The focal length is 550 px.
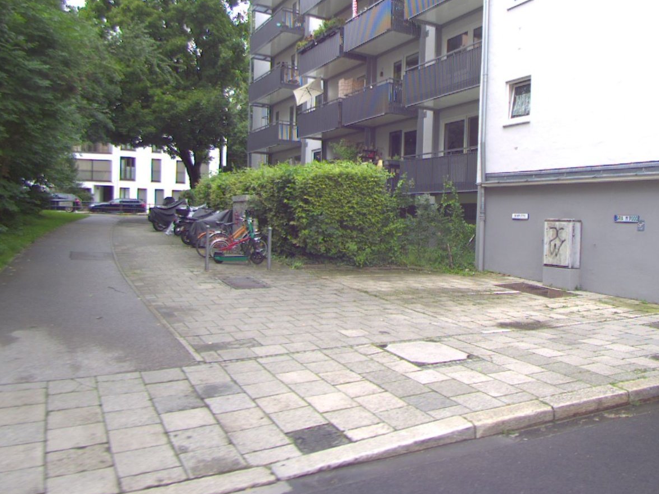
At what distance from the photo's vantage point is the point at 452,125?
19.8 metres

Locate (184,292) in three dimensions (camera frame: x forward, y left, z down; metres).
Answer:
(9.21, 2.31, 0.71)

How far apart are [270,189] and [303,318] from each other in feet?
26.1

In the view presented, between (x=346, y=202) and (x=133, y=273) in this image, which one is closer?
(x=133, y=273)

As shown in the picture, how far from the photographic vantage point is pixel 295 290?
971 centimetres

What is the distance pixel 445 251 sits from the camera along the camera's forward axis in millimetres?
14124

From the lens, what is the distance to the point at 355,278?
11.1 meters

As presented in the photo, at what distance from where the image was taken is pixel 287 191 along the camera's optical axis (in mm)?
13967

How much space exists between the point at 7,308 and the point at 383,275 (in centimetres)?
676

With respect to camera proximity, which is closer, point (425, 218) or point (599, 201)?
point (599, 201)

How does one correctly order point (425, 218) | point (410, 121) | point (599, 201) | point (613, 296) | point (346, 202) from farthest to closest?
point (410, 121) > point (425, 218) > point (346, 202) > point (599, 201) > point (613, 296)

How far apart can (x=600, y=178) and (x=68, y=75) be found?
38.9ft

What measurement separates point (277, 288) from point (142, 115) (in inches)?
1070

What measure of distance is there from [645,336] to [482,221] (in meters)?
7.26

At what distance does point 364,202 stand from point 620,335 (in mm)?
7291

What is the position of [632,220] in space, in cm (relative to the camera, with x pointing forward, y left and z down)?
(1006, -577, -48)

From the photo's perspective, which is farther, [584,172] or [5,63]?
[5,63]

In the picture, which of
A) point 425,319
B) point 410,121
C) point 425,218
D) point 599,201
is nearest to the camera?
point 425,319

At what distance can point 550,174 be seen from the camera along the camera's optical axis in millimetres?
11652

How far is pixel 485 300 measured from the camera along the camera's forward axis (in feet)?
30.7

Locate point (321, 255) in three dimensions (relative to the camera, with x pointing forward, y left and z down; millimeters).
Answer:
(13413, 175, 184)

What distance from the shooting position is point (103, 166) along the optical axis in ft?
203

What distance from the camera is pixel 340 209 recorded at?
42.5ft
